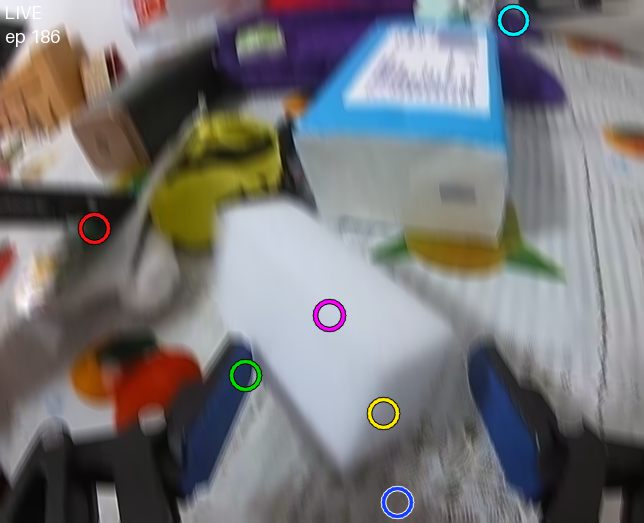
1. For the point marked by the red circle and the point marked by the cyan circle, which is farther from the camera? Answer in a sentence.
Checking the point marked by the red circle against the point marked by the cyan circle, the farther from the camera turns out to be the point marked by the cyan circle.
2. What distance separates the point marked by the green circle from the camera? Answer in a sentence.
The estimated depth of the point marked by the green circle from the camera is 4.4 in.
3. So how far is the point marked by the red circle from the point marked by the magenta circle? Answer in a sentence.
distance from the point marked by the red circle to the point marked by the magenta circle is roughly 8.0 in
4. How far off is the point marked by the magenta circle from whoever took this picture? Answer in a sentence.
From the viewpoint of this photo, the point marked by the magenta circle is 4.0 in away.
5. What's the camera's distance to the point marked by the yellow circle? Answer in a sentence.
From where the picture was taken, the point marked by the yellow circle is about 3.7 in away.
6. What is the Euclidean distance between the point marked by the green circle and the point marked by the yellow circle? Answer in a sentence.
distance from the point marked by the green circle to the point marked by the yellow circle is roughly 1.7 in
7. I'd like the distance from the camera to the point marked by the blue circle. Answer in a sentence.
The point marked by the blue circle appears at a camera distance of 3.9 in.
